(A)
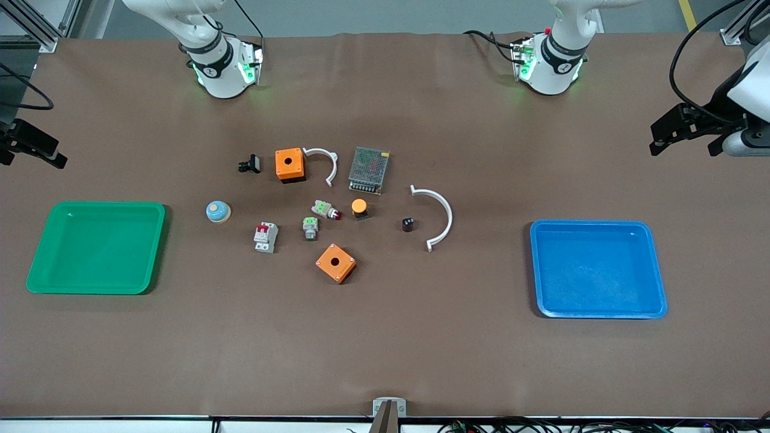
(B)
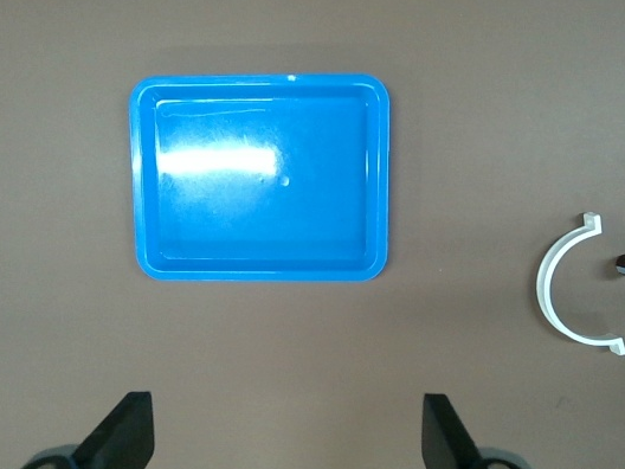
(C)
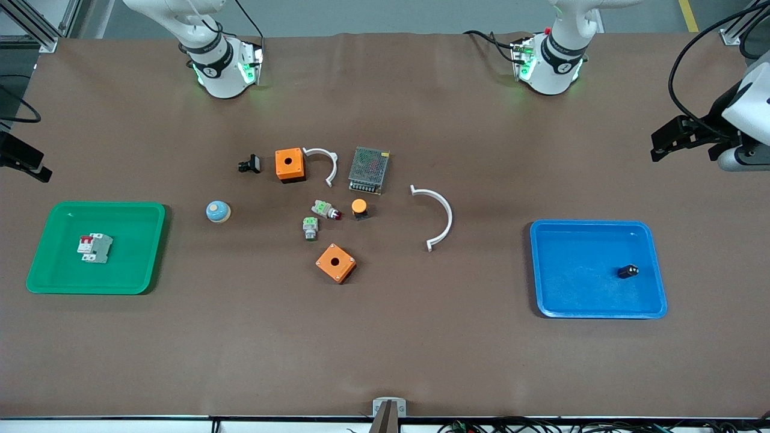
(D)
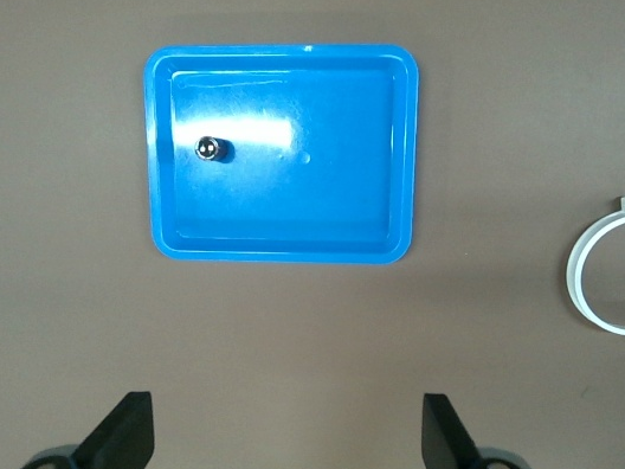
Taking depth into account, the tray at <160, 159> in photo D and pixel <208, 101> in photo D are 3.8 inches apart.
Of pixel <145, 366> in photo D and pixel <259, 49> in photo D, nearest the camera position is pixel <259, 49> in photo D.
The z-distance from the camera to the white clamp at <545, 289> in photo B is 23.8 inches.
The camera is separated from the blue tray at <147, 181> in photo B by 24.2 inches.
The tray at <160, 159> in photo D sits 23.2 inches from the camera.
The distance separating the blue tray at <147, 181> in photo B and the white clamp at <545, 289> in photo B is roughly 21.6 inches.
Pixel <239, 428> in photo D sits 26.1 inches from the camera.
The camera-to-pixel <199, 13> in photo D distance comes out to 22.7 inches.
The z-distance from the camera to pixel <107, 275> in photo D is 25.1 inches.
